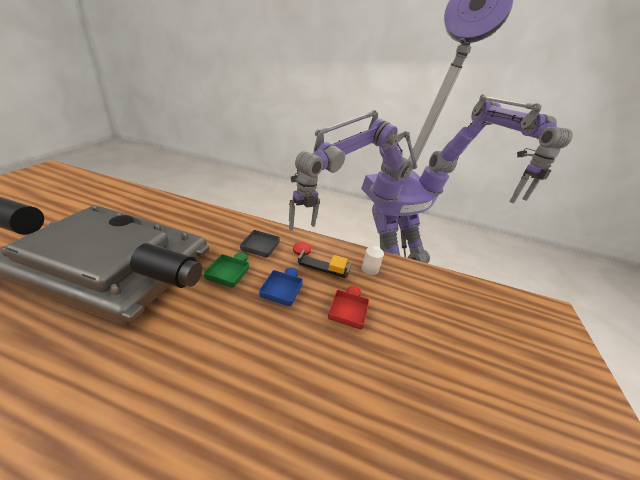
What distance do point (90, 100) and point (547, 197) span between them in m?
5.148

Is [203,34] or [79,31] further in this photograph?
[79,31]

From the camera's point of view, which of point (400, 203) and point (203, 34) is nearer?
point (400, 203)

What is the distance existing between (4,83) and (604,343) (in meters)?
5.405

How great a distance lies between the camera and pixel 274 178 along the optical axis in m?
3.474

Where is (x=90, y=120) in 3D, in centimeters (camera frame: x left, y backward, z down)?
(280.4, -352.2, -146.0)

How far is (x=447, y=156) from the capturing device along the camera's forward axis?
155.7 cm

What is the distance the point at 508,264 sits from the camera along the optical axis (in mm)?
2608

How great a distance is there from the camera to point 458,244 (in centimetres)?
277.9

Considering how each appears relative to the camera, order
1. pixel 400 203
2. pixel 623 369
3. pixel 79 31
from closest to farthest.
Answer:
pixel 400 203, pixel 623 369, pixel 79 31

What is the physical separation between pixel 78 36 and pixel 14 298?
3.811m

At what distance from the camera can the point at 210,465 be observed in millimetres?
561

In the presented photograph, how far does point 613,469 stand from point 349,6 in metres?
3.096

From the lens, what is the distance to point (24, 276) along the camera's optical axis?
0.796 m

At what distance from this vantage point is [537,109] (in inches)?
39.90

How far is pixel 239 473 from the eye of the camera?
556mm

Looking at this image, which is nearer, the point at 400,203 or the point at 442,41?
the point at 400,203

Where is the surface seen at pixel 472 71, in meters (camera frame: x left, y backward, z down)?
(-1.287, -2.432, -1.422)

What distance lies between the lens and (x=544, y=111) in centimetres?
243.4

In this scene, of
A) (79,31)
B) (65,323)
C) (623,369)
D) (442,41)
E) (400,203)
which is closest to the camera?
(65,323)

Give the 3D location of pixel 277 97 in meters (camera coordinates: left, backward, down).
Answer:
(0.444, -3.008, -1.487)

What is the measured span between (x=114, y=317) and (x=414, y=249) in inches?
61.61

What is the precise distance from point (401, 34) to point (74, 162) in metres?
3.570
